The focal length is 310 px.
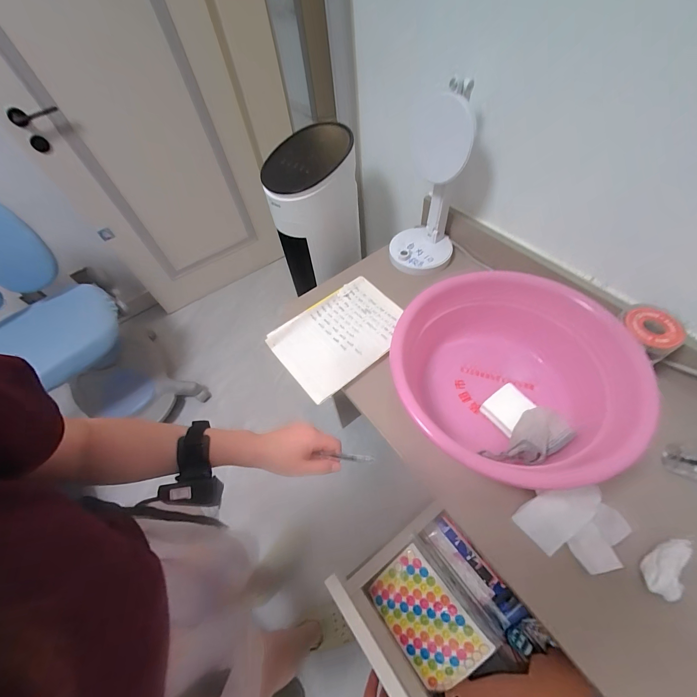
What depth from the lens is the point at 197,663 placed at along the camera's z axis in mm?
384

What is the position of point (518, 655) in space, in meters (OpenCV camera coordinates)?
(0.248, 0.449, 0.456)

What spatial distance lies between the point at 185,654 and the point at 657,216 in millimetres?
1206

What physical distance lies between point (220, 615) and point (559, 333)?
690mm

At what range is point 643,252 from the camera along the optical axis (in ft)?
2.563

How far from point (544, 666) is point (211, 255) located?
1977 mm

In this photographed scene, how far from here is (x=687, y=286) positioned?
54.9 cm

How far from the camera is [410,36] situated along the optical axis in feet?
2.106

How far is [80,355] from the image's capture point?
1.286 m

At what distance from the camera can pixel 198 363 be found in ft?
5.421

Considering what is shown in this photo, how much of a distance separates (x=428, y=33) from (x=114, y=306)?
1.356 metres

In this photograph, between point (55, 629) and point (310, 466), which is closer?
point (55, 629)

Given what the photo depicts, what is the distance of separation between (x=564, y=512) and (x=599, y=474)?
100 millimetres

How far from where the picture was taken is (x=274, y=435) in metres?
0.433

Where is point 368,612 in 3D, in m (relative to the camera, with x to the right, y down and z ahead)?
(0.028, 0.370, 0.438)

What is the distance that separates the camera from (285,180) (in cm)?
72.0

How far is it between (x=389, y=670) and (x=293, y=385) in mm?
1263

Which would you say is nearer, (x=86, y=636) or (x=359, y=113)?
(x=86, y=636)

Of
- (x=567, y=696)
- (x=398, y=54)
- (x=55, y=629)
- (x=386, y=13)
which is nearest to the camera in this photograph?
(x=55, y=629)

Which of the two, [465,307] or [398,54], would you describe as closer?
[465,307]

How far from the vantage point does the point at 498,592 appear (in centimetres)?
46.7

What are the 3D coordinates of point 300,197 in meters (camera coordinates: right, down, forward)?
(-0.104, -0.327, 0.675)

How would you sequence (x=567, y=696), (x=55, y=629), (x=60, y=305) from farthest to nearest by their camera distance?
1. (x=60, y=305)
2. (x=567, y=696)
3. (x=55, y=629)
